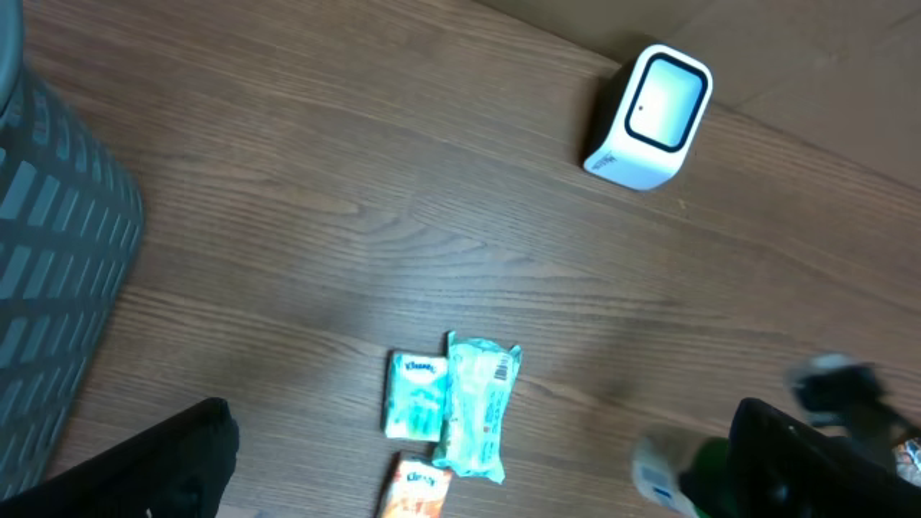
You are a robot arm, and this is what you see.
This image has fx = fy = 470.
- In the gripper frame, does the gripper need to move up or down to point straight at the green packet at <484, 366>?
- Down
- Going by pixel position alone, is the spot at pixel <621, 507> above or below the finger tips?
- Below
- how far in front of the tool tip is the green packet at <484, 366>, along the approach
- 0.284 metres
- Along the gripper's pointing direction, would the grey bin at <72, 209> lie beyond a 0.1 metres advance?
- Yes
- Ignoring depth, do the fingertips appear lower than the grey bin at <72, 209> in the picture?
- Yes
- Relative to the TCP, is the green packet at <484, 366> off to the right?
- Yes
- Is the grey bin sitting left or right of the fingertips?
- Left
